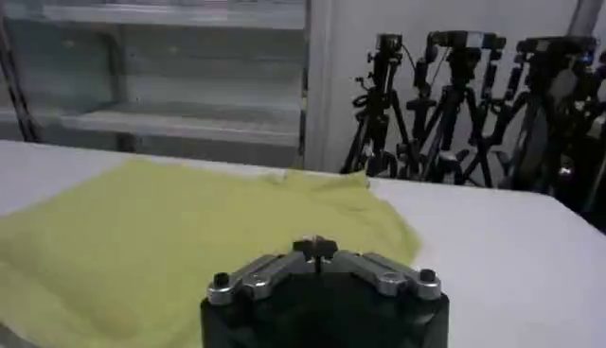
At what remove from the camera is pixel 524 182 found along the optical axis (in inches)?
41.67

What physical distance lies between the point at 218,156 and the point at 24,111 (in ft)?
2.291

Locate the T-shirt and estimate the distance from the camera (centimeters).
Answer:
(171, 228), 39.3 centimeters

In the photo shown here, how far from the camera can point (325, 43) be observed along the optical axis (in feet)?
4.431

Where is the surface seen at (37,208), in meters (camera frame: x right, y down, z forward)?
(-0.366, 0.038, 0.421)

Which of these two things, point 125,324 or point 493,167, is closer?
point 125,324

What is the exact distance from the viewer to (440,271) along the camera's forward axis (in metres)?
0.342

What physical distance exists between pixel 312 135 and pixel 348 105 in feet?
0.790

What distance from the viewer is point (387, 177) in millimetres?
1127

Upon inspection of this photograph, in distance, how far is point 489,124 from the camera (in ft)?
4.190

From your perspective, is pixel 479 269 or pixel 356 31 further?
pixel 356 31

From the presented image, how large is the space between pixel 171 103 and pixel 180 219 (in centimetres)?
115.7

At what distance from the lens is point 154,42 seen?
1357mm

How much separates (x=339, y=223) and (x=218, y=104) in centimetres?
117.1

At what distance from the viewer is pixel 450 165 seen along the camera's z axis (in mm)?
1165

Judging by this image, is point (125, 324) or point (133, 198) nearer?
point (125, 324)

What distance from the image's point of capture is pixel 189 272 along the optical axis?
1.043ft

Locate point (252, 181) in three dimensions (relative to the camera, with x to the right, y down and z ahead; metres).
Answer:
(-0.093, 0.002, 0.540)
